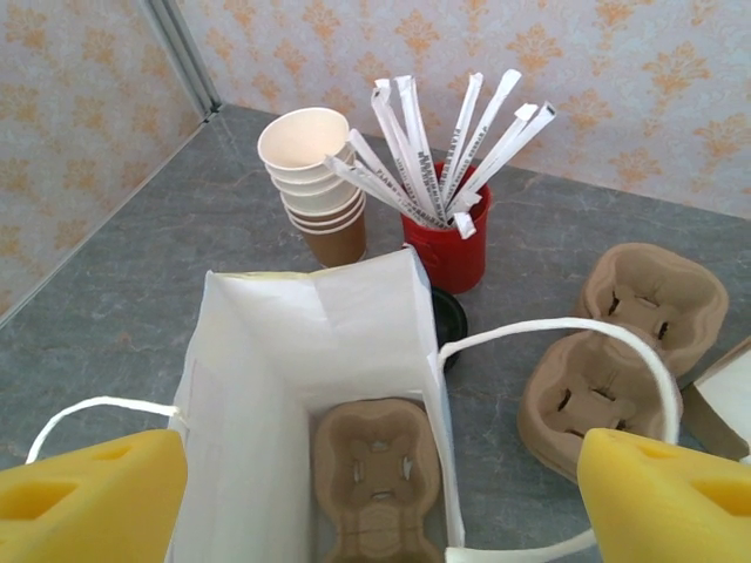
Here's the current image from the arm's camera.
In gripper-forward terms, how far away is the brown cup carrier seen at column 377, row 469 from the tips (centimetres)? 23.4 centimetres forward.
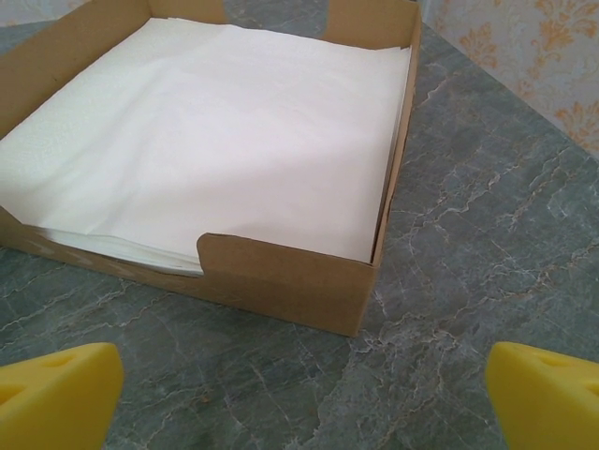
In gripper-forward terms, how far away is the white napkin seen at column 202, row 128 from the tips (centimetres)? 12.7 centimetres forward.
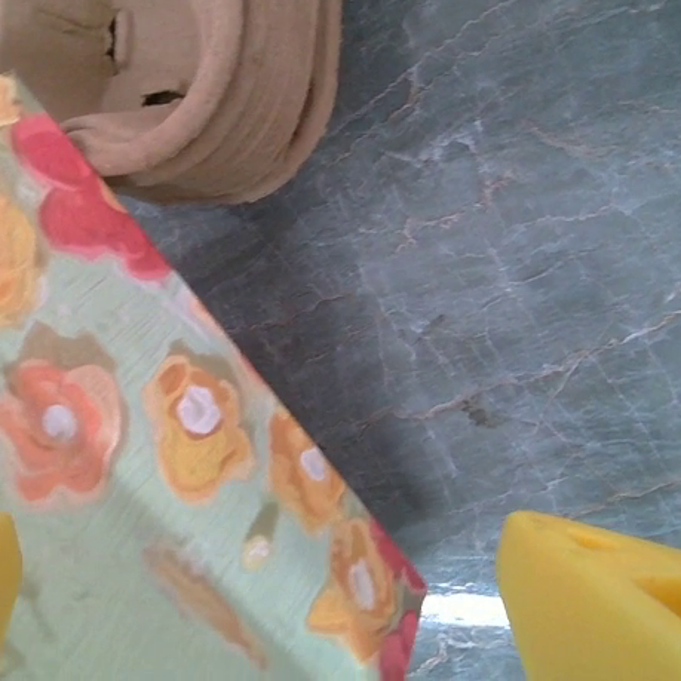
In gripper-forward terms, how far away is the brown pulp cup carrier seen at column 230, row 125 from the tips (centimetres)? 7.9 centimetres forward.
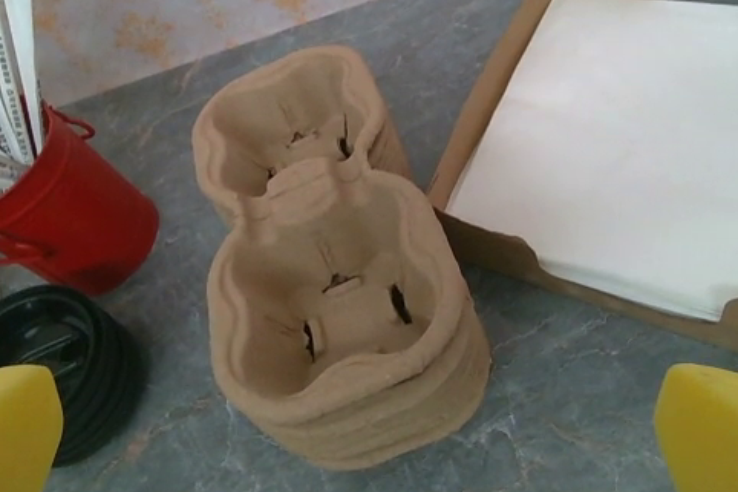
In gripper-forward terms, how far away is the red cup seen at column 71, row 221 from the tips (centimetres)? 25.8 centimetres forward.
